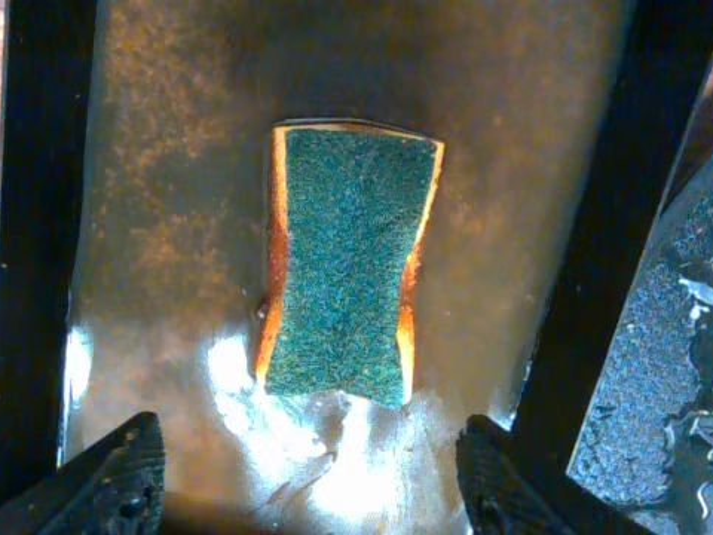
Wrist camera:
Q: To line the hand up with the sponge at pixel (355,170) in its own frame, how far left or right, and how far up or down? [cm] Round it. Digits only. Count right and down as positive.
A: 1, -4
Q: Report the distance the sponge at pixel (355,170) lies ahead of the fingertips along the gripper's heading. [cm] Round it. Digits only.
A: 7
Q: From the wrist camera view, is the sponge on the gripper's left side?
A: No.
